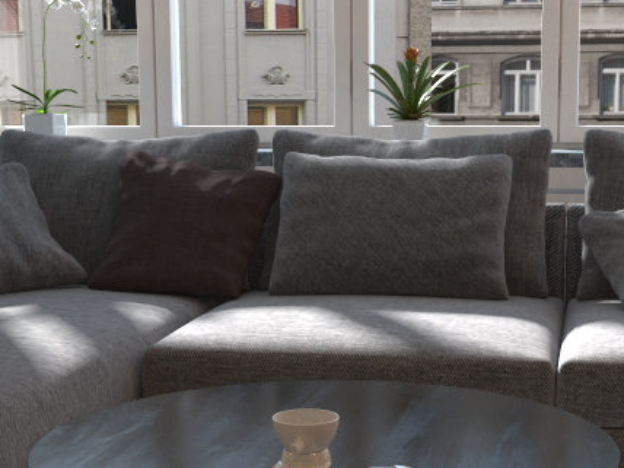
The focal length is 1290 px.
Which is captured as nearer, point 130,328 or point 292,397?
point 292,397

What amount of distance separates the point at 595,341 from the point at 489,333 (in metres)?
0.25

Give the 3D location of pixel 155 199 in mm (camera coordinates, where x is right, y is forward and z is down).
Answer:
(-446, 3708, -98)

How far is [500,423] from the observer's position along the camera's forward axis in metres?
1.97

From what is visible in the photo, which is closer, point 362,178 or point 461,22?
point 362,178

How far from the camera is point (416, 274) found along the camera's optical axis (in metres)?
3.47

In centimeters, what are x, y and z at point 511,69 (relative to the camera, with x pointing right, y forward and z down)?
(903, 5879, -743)

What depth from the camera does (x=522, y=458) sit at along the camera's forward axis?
1.77 metres

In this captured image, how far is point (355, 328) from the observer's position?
305 cm

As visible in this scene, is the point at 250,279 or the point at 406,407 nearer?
the point at 406,407

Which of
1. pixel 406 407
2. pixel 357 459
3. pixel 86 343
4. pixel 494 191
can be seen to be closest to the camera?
pixel 357 459

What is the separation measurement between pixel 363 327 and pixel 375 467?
1367mm

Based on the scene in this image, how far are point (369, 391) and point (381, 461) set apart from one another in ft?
1.44

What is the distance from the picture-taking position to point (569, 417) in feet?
6.55

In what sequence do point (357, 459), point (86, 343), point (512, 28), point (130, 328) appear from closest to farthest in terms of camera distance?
point (357, 459), point (86, 343), point (130, 328), point (512, 28)

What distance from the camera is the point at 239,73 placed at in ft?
204

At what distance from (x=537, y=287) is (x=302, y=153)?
77 centimetres

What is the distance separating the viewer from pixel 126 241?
3.68 meters

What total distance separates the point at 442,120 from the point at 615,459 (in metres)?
58.9

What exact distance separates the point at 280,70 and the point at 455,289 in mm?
58609

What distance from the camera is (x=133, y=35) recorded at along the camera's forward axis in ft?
208

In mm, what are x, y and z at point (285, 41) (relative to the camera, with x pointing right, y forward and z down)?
(-1244, 61332, -8991)

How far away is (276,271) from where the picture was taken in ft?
11.7
